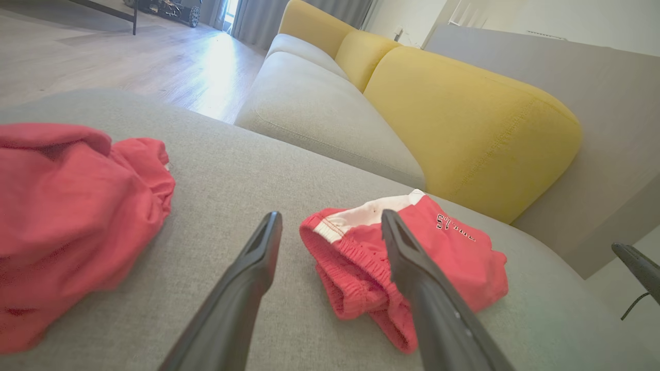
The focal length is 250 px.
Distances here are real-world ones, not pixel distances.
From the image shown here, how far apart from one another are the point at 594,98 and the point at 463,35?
88.7cm

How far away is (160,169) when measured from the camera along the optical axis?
210mm

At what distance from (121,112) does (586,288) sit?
2.884ft

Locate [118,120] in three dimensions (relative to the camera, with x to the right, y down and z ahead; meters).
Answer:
(-0.257, -0.093, 0.296)

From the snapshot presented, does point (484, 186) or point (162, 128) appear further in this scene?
point (484, 186)

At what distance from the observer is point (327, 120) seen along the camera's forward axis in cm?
68.2

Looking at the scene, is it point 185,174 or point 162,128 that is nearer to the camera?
point 185,174

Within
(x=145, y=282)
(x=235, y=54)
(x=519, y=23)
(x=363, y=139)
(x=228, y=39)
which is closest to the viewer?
(x=145, y=282)

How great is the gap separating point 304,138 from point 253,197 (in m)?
0.36

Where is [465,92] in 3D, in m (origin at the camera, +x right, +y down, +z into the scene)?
(0.428, -0.332, 0.787)

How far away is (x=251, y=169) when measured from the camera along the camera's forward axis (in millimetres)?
313

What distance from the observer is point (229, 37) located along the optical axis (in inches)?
116.77

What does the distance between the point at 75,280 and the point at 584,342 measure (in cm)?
54.8

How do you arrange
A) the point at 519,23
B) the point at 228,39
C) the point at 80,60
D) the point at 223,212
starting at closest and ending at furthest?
the point at 223,212
the point at 80,60
the point at 519,23
the point at 228,39

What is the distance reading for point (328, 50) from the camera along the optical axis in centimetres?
255.0

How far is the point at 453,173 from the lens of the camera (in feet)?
2.42

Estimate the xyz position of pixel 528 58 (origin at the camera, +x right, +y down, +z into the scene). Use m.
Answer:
(0.787, -0.549, 0.960)

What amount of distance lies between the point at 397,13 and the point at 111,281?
285.0 centimetres

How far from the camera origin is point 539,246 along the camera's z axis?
1.953ft

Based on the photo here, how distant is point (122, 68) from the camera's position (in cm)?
120.7

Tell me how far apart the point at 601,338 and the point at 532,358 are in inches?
8.83

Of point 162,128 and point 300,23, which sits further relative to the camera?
point 300,23

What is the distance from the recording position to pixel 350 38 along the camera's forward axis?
226.3 centimetres
